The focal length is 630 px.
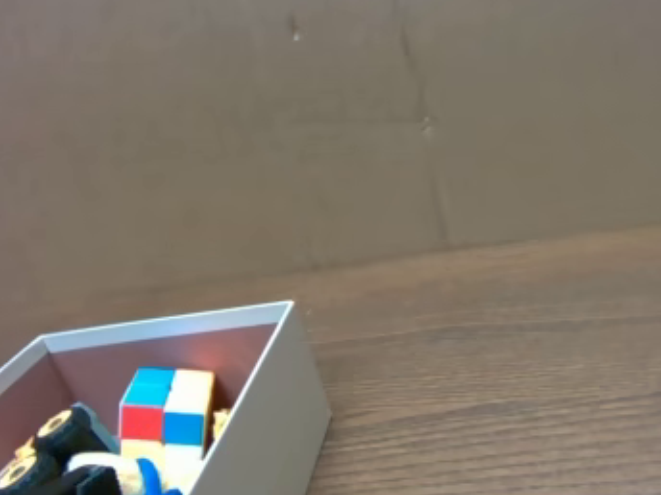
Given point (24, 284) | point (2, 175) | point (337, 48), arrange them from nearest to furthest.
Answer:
point (337, 48) < point (2, 175) < point (24, 284)

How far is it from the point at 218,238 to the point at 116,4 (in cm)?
24.3

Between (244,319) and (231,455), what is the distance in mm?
129

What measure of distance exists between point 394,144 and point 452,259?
129 mm

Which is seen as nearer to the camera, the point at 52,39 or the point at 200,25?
the point at 200,25

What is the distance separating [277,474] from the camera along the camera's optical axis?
337 millimetres

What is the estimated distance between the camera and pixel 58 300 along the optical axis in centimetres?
79.5

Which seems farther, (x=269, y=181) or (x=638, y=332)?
(x=269, y=181)

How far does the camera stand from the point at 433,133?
22.91 inches

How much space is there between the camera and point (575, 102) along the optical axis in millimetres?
534

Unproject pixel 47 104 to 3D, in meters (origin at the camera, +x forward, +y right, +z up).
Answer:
(0.682, -0.285, 0.145)

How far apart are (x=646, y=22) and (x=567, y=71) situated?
2.86 inches

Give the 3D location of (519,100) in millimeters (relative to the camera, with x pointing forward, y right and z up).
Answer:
(547, 170, 132)

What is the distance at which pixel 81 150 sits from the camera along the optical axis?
2.277 feet

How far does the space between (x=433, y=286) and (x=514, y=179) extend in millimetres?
128

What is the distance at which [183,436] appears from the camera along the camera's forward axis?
396mm

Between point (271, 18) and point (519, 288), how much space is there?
32.8cm

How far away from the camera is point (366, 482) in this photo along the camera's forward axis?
365 millimetres

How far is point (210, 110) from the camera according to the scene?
0.634 m

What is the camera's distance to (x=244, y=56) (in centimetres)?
60.2

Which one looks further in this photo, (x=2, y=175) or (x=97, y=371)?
(x=2, y=175)

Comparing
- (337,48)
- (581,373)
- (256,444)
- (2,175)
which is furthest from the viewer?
(2,175)

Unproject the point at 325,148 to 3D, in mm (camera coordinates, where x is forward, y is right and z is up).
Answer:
(618, -2, 96)
